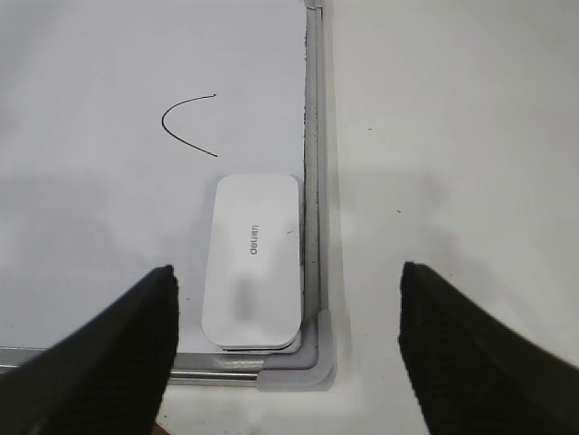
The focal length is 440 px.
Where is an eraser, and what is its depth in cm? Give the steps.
Position in the image: (254, 258)
Opposite edges: (207, 261), (300, 261)
Apparent span = 300 - 207 = 93 px
Real span ≈ 6.1 cm
Distance = focal length * real span / apparent span = 440 * 6.1 / 93 = 28.9 cm
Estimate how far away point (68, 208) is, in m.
0.353
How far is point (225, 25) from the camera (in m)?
0.492
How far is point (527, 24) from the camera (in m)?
0.502
